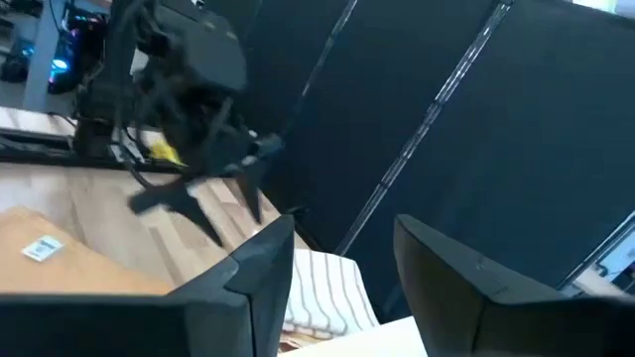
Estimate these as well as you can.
| the spot at <344, 247> distance from viewpoint | 6 feet. |
| spatial distance the spot at <345, 129> to the spot at <344, 247> | 2 feet. |
| farthest of the spot at <532, 267> and the spot at <276, 130> | The spot at <276, 130>. |
| the spot at <313, 59> depth (from camera) | 7 feet. |
| the spot at <345, 129> depth (from camera) | 6 feet. |
| camera range to the spot at <352, 194> | 6 feet. |
